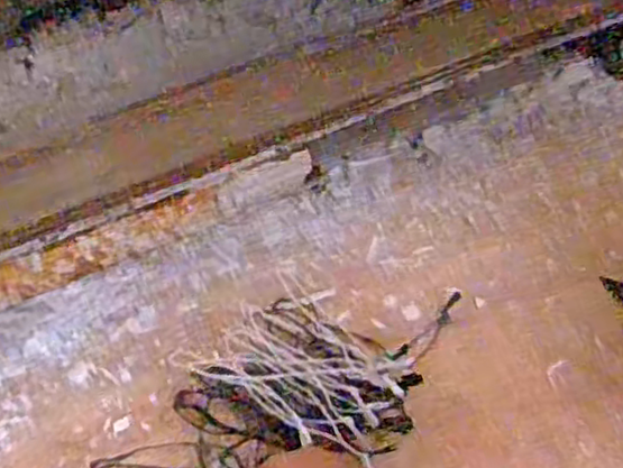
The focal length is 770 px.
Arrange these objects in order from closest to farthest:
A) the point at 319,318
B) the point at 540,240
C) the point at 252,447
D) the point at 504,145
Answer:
the point at 252,447 < the point at 319,318 < the point at 540,240 < the point at 504,145

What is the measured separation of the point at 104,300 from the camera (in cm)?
58.7

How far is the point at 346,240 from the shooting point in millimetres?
618

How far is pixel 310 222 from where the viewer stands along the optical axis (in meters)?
0.64

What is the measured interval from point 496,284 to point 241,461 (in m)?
0.23

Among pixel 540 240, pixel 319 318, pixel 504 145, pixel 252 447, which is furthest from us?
pixel 504 145

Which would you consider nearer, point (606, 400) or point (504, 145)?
point (606, 400)

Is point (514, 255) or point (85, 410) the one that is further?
point (514, 255)

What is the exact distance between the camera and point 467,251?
60.3 cm

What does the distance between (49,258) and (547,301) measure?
371mm

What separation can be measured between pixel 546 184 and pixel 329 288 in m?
0.22

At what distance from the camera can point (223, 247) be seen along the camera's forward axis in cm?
62.0

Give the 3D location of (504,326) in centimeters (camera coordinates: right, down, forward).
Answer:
(13.8, 6.6, 55.1)

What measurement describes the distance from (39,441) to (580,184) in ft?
1.54

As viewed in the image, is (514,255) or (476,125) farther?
(476,125)

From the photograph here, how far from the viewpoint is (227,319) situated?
56.2 centimetres

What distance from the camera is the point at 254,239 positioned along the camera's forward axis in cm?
62.7

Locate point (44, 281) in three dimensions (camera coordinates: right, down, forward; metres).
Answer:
(-0.201, 0.036, 0.581)

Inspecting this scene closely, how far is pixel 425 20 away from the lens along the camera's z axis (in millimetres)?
813

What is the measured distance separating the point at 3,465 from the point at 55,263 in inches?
6.01

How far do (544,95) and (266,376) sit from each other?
15.71 inches

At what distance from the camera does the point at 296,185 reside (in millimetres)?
663

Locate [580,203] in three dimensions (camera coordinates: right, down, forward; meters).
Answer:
(0.224, -0.025, 0.639)
